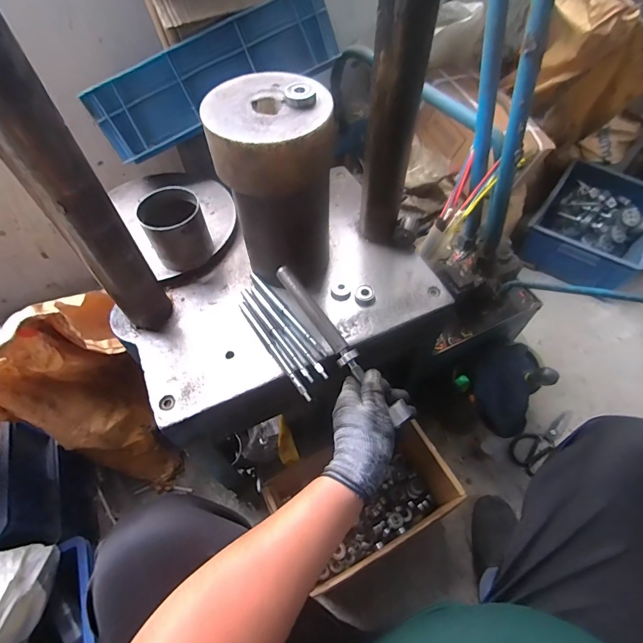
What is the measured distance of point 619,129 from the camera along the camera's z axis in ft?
3.992

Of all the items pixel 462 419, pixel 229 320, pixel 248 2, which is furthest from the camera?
pixel 462 419

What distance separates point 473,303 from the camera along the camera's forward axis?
2.416 feet

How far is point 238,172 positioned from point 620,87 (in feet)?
3.380

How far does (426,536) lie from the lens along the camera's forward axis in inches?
29.70

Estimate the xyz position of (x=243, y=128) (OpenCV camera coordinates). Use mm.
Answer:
(-82, -203, 401)

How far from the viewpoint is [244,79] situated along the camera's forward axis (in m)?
0.460

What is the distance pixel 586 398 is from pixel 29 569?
1.171 meters

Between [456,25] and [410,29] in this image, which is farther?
[456,25]

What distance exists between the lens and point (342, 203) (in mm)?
703

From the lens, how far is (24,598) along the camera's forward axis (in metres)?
0.558

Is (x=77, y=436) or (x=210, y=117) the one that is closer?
(x=210, y=117)

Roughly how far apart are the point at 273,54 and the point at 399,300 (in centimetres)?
46.9

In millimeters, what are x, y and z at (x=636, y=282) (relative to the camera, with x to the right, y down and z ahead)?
(971, -121, 1179)

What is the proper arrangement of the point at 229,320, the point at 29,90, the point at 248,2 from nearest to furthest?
1. the point at 29,90
2. the point at 229,320
3. the point at 248,2

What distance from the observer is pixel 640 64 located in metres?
0.852

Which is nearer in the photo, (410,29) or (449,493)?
(410,29)

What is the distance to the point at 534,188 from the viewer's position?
3.952 feet

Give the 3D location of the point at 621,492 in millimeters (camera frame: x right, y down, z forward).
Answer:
(329, 187, 419)

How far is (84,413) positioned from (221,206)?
0.438 metres

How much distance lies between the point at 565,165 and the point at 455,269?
78.9 centimetres

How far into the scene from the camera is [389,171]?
556mm

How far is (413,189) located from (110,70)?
0.683 m
